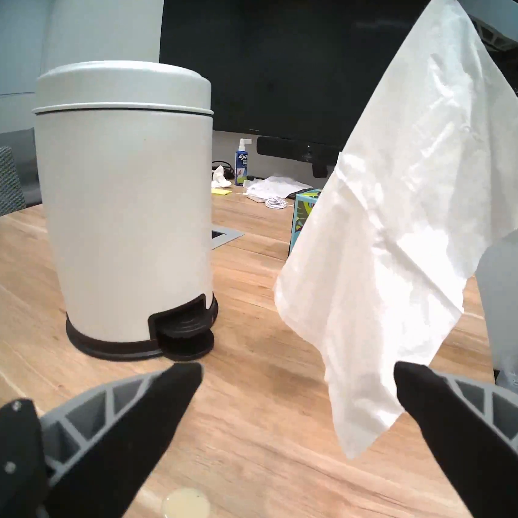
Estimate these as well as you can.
[request] Would the white pedal bin at [125, 207] make it through a 30 centimetres-wide passage? Return a boolean.
[reply] true
[request] Between the spill at [185, 508] and the tissue at [409, 207], which is at greater depth?
[reply] spill
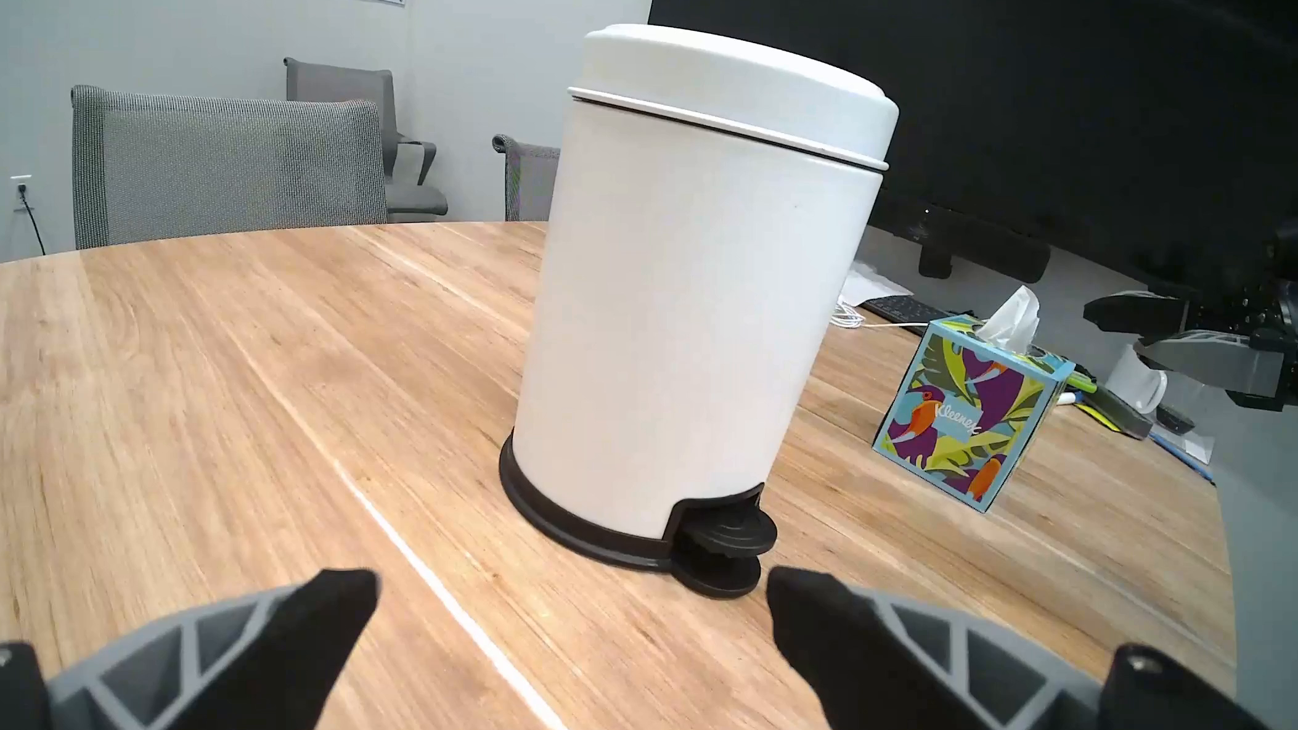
[request] Would the colourful tissue box at [967, 402] make it through a 6 centimetres-wide passage? Return a boolean.
[reply] false
